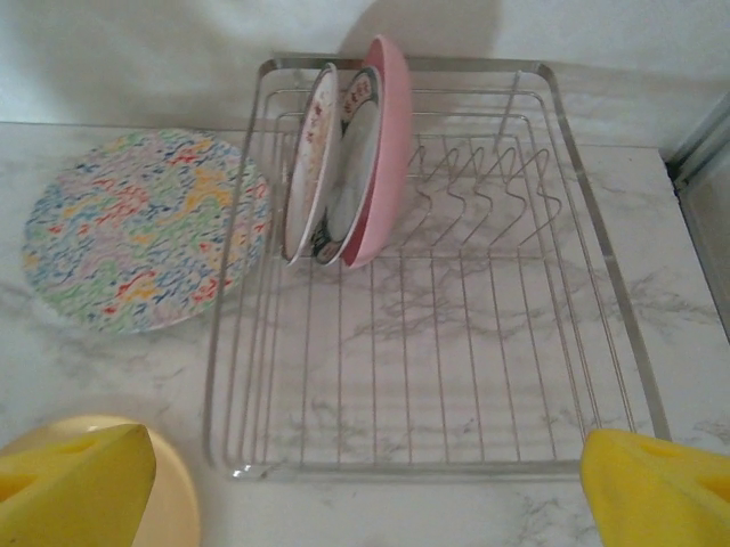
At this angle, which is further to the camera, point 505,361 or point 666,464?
point 505,361

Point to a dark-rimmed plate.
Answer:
[356, 158]

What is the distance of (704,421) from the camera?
410 mm

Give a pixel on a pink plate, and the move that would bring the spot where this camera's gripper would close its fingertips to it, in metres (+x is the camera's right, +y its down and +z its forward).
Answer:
[391, 137], offset (0.018, -0.131, 0.212)

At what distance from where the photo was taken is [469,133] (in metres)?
0.546

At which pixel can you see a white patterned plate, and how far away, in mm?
(310, 158), 463 mm

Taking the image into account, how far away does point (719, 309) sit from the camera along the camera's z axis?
19.29 inches

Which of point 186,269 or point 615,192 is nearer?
point 186,269

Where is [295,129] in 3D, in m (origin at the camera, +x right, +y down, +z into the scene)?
(-0.085, -0.183, 0.554)

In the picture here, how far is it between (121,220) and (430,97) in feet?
1.195

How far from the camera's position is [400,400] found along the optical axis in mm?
413

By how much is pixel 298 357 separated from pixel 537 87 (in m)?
0.385

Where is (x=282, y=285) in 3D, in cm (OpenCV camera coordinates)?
(-8.5, 0.8, 46.4)

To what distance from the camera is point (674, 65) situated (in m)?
0.463

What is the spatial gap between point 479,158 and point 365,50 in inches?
7.29

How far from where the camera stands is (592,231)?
504mm

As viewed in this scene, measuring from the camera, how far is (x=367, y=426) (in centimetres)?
40.2

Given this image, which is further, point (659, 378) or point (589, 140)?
point (589, 140)

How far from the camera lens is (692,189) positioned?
22.30 inches

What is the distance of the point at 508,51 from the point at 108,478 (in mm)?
499
